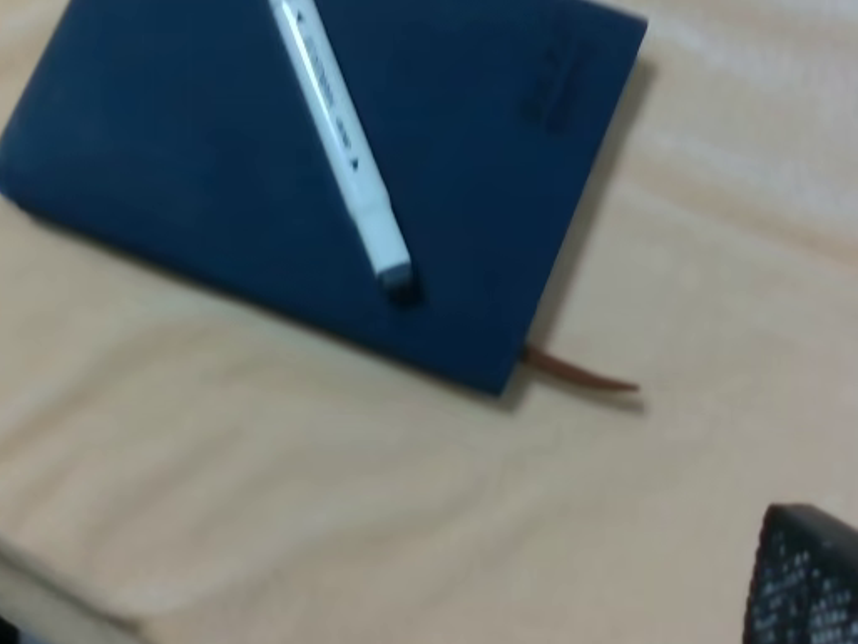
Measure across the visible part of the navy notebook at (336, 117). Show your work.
Actual span: about 20.7 cm
Opposite edges: (65, 11), (573, 210)
Span in pixels = sqrt((573 - 65)^2 + (210 - 11)^2) = 546 px
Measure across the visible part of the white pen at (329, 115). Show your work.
Actual span: about 1.5 cm
Opposite edges: (315, 121), (354, 106)
Span in pixels = sqrt((354 - 315)^2 + (121 - 106)^2) = 42 px
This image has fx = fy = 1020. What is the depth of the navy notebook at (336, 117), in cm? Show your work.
Distance from the camera = focal length * actual span / span in pixels = 1020 * 20.7 / 546 = 38.7 cm
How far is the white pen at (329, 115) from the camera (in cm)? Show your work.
Distance from the camera = focal length * actual span / span in pixels = 1020 * 1.5 / 42 = 36.4 cm
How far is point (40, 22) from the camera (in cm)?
40.8
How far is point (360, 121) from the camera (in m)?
0.38
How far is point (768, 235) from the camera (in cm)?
38.4
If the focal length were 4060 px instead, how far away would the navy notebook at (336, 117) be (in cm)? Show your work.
Distance from the camera = focal length * actual span / span in pixels = 4060 * 20.7 / 546 = 153.9 cm
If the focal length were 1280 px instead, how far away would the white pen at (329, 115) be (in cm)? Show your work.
Distance from the camera = focal length * actual span / span in pixels = 1280 * 1.5 / 42 = 45.7 cm
